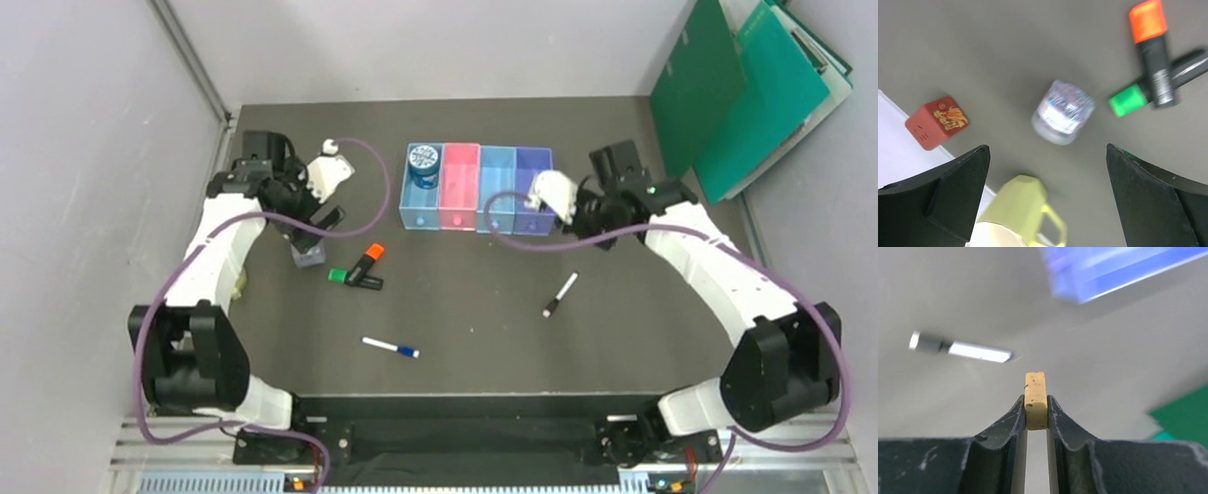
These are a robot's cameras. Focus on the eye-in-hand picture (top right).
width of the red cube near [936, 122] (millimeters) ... 76
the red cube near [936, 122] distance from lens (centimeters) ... 28
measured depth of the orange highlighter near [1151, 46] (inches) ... 8
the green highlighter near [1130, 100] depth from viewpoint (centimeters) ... 23
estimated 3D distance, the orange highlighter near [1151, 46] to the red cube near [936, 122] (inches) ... 11
